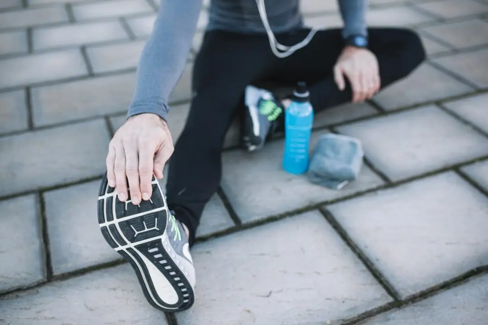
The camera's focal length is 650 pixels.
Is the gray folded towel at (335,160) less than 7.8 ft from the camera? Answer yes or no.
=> Yes
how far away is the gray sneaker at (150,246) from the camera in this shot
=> About 4.0 ft
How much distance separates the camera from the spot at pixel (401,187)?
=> About 5.2 ft
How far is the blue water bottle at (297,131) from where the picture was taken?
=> About 5.2 ft
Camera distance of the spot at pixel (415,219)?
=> About 5.0 ft
